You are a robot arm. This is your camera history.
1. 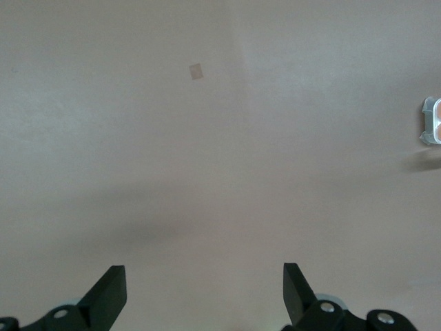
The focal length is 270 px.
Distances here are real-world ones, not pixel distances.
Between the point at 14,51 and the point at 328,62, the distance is 64.8 cm.
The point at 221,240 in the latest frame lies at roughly 61.8 cm from the camera.
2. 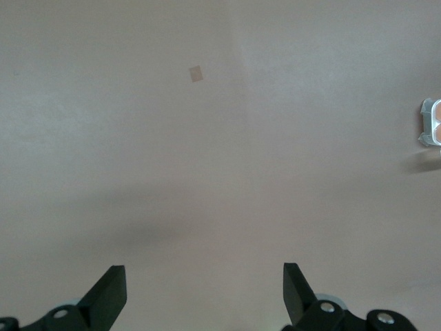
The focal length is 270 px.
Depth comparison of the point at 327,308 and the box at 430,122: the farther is the box at 430,122.
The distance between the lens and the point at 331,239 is 62.6 cm.
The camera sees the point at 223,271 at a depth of 63.2 cm.
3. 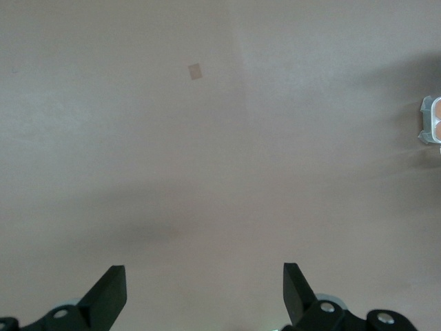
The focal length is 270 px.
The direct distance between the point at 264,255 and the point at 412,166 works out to 39.7 cm.
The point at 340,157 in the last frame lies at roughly 59.6 cm from the camera.
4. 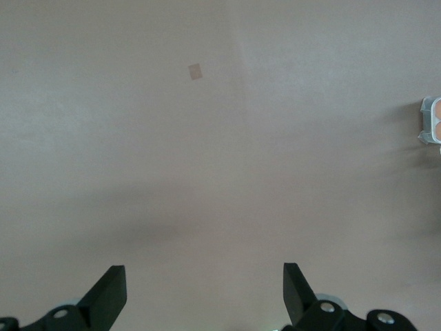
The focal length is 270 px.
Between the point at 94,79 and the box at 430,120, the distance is 71.6 cm.
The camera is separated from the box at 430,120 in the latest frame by 56.3 cm.
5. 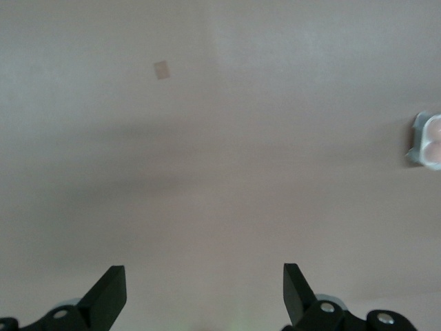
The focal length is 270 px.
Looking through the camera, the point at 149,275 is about 61.6 cm away.
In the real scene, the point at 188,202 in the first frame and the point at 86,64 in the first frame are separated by 36.0 cm, point to point.
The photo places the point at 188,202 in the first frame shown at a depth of 60.2 cm.
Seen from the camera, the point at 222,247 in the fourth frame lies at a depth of 62.4 cm.
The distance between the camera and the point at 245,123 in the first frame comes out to 57.7 cm.
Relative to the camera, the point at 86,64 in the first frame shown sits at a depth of 54.9 cm.
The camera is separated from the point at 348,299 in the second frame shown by 65.1 cm.
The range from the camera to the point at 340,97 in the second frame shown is 57.6 cm.
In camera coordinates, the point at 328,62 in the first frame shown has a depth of 56.0 cm.
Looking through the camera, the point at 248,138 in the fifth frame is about 52.6 cm away.
